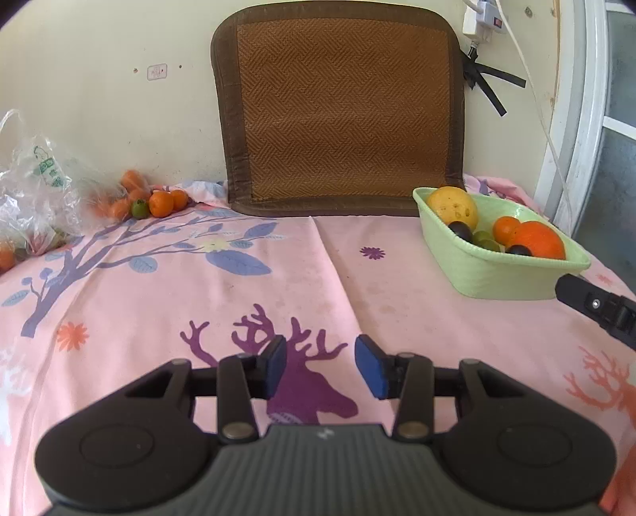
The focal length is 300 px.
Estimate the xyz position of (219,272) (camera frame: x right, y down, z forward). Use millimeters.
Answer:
(-92, -1, 246)

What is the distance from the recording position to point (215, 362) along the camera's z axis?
167mm

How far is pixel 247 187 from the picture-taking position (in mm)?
424

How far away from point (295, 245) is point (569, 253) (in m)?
0.295

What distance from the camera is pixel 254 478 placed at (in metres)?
0.044

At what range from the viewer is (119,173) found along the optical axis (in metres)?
0.384

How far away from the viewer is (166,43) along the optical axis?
0.288m

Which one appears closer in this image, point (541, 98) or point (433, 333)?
point (433, 333)

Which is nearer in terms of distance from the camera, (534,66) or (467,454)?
(467,454)

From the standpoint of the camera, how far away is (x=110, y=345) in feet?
0.536

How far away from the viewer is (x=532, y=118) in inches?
16.90

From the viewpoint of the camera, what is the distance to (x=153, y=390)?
0.252 feet

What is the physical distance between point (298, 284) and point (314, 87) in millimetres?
301

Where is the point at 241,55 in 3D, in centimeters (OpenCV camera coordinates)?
(-11.5, -30.2, 31.7)

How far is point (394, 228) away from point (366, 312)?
167 millimetres

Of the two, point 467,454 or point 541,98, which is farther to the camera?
point 541,98

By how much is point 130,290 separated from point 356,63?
1.323ft

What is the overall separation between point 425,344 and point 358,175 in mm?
321

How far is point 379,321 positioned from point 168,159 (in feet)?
1.321

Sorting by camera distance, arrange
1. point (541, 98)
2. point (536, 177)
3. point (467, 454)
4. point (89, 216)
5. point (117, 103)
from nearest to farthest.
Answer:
point (467, 454) → point (89, 216) → point (117, 103) → point (541, 98) → point (536, 177)

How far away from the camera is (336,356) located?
17.8cm

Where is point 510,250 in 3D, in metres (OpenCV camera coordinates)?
(0.154, -0.019, 0.212)

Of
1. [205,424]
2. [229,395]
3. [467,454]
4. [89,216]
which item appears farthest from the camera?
[89,216]
